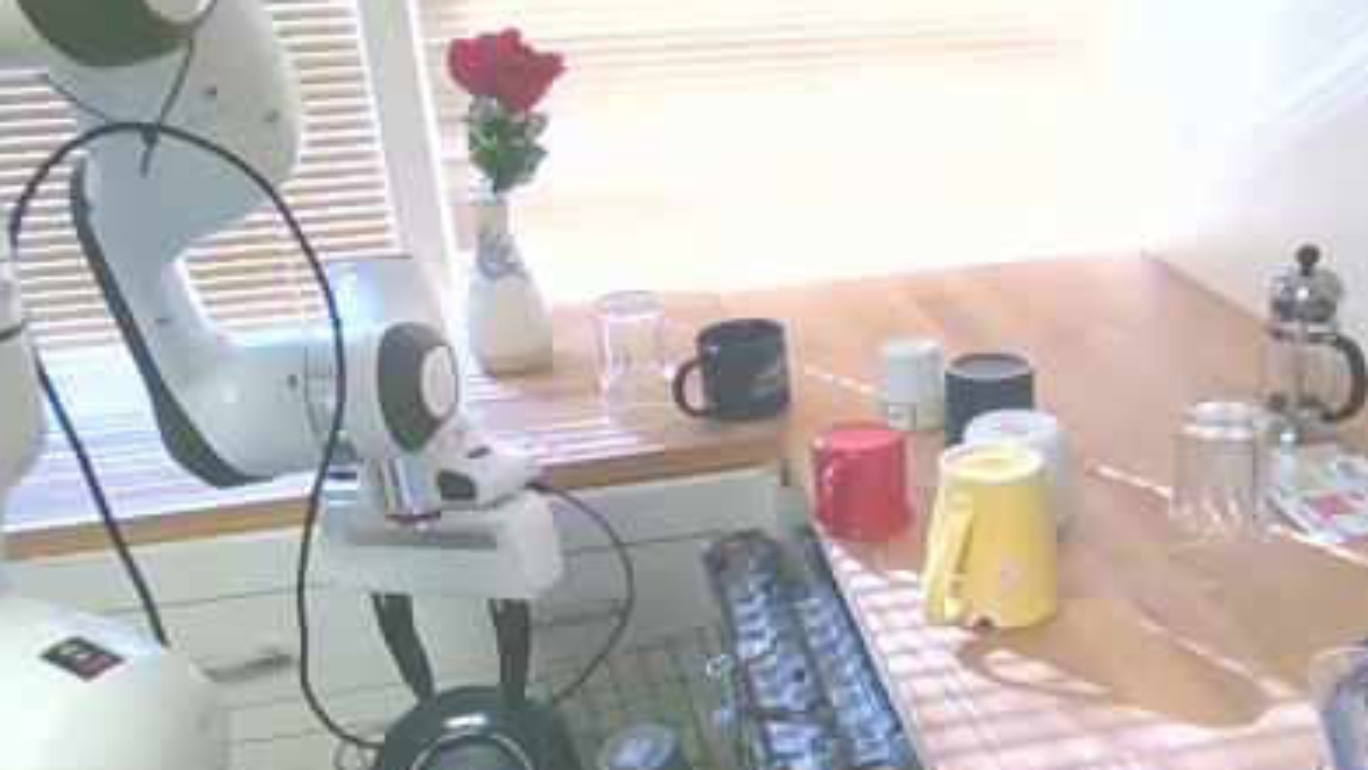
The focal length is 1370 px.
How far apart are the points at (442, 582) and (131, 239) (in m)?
0.360
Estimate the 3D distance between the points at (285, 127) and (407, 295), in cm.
23.1
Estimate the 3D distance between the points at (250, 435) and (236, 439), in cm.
1.0
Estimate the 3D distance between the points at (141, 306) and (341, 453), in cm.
14.9
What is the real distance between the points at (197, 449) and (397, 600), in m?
0.226
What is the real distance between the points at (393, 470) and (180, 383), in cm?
16.5
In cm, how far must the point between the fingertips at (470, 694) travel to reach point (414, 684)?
4.6
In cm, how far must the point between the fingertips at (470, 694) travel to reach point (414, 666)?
4.9
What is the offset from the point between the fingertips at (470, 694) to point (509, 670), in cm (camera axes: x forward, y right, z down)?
-3.9, 3.9, -2.4
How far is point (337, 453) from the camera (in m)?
0.890
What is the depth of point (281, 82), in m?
0.710
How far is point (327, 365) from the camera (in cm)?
86.9
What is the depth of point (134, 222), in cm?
73.4
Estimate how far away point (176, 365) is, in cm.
84.2
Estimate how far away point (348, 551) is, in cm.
105.5
